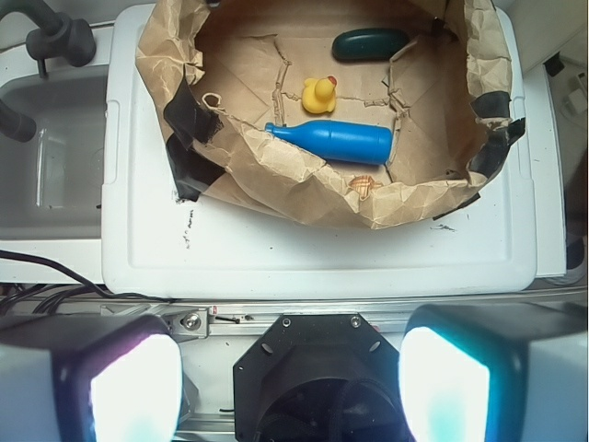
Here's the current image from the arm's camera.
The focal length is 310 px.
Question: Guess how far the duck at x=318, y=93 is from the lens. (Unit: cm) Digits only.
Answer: 26.5

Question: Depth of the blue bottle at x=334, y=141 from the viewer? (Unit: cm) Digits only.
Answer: 26.0

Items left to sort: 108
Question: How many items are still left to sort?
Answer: There are 108 items left to sort.

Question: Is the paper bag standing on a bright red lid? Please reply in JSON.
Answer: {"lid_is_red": false, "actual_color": "white"}

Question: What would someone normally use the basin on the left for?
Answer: Washing things

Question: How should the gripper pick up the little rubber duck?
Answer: Gently, around its body

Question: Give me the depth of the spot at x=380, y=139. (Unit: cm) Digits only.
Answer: 25.7

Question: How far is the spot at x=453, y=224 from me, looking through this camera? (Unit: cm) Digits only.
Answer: 26.4

